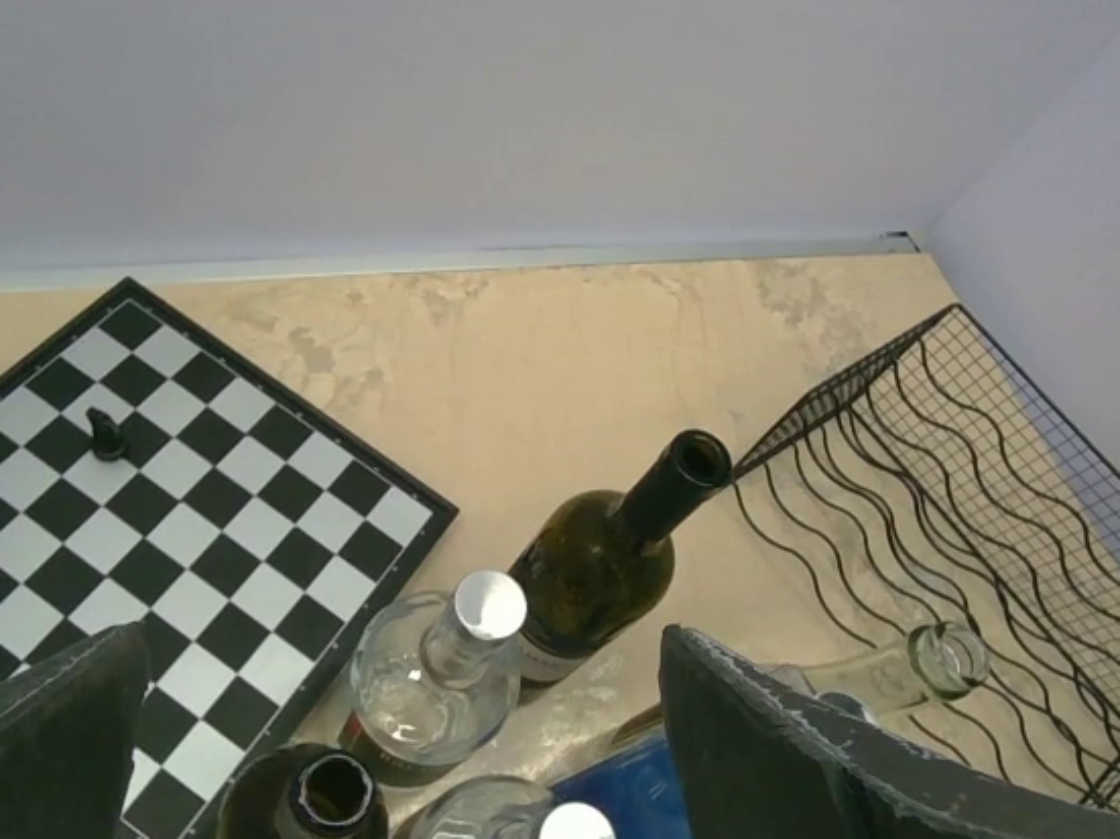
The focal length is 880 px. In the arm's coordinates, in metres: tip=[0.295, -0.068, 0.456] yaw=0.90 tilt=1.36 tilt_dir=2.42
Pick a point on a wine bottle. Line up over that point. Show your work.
Wine bottle: pixel (299, 813)
Spot straight below the gripper: (313, 804)
Gap right in the picture ≈ -0.003 m
Gap up in the picture ≈ -0.002 m
Picture right, in the arm's axes = (cos(yaw), sin(yaw)) = (cos(0.90), sin(0.90)) = (0.622, 0.783)
Picture up, in the arm's axes = (-sin(yaw), cos(yaw)) = (-0.783, 0.622)
Move = gap right × picture right + gap up × picture up = -0.003 × (0.622, 0.783) + (-0.002) × (-0.783, 0.622) = (0.000, -0.004) m
Target = tip + move = (0.295, -0.068) + (0.000, -0.004) = (0.295, -0.072) m
Length of the move = √(0.000² + (-0.004)²) = 0.004 m
Lined up before the move (within 0.02 m)? 0.004 < 0.02, so yes
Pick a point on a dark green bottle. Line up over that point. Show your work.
Dark green bottle: pixel (594, 569)
Spot straight below the gripper: (313, 804)
Gap right in the picture ≈ 0.141 m
Gap up in the picture ≈ 0.134 m
Picture right, in the arm's axes = (cos(yaw), sin(yaw)) = (cos(0.90), sin(0.90)) = (0.622, 0.783)
Picture up, in the arm's axes = (-sin(yaw), cos(yaw)) = (-0.783, 0.622)
Move = gap right × picture right + gap up × picture up = 0.141 × (0.622, 0.783) + 0.134 × (-0.783, 0.622) = (-0.017, 0.194) m
Target = tip + move = (0.295, -0.068) + (-0.017, 0.194) = (0.278, 0.126) m
Length of the move = √((-0.017)² + 0.194²) = 0.195 m
Lined up before the move (within 0.02 m)? 0.195 ≥ 0.02, so no
